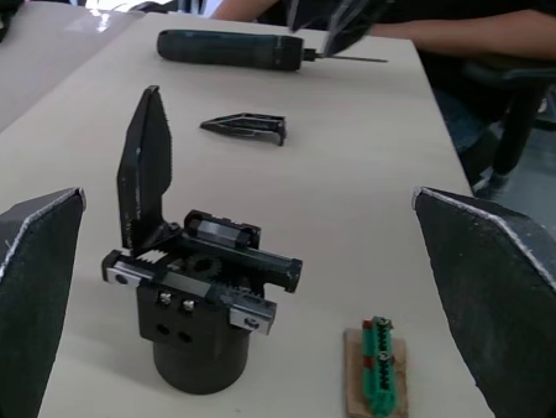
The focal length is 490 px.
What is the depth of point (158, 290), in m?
0.197
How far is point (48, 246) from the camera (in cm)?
8.1
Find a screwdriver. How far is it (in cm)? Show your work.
Location: (271, 52)
Edge pixels: (238, 65), (240, 33)
Apparent size = √((240 − 238)² + (65 − 33)²) = 32 px
Physical size ≈ 3.6 cm
Depth = focal length × physical size / apparent size = 490 × 3.6 / 32 = 55.1 cm
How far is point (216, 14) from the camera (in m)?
0.859
